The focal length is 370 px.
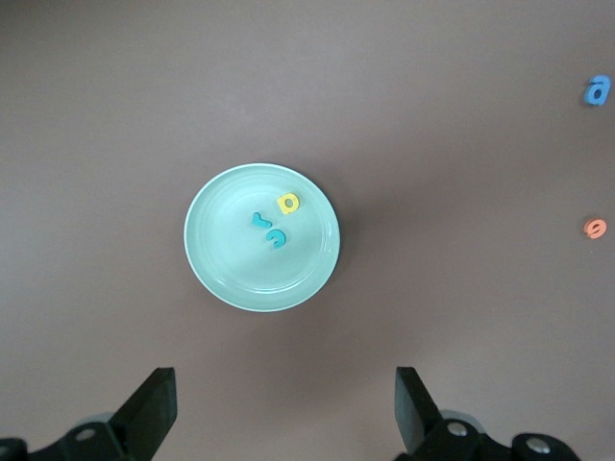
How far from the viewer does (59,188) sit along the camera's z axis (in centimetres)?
46.9

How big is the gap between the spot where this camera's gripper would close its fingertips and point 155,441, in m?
0.057

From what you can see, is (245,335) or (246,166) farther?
(245,335)

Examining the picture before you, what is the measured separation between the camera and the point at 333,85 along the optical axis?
447 millimetres

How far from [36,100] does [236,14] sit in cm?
26.1

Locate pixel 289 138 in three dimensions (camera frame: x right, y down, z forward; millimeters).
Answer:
(-26, -119, 462)

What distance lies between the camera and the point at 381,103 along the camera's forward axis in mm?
454

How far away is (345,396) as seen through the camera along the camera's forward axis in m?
0.564

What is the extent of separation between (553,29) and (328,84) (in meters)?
0.275

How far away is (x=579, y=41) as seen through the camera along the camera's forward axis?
1.452 feet

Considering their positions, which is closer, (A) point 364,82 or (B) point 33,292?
(A) point 364,82

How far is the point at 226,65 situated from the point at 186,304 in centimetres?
31.7

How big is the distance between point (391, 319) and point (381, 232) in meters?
0.130

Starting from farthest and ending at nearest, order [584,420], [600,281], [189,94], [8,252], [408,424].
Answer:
[584,420] → [600,281] → [8,252] → [189,94] → [408,424]

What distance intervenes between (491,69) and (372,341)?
0.390m

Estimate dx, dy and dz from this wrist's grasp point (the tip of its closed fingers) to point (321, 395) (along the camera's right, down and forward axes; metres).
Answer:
(0.027, 0.181, 0.398)

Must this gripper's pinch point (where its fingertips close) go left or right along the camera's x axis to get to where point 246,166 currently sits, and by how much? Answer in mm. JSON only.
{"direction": "left", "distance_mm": 66}

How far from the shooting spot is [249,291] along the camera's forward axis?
504mm

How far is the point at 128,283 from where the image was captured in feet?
1.662

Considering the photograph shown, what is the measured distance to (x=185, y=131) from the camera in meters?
0.456

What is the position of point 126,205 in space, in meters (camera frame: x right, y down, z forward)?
(-0.237, -0.038, 0.478)

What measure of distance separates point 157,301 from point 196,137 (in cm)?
23.1

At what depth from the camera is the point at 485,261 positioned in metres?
0.514

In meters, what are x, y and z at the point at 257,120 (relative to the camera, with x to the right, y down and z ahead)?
(-0.065, -0.140, 0.455)

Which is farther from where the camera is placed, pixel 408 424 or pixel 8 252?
pixel 8 252

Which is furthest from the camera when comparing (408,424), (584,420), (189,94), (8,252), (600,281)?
(584,420)

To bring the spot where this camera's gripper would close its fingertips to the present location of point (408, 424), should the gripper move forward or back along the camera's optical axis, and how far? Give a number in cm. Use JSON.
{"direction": "back", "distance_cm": 3.3}
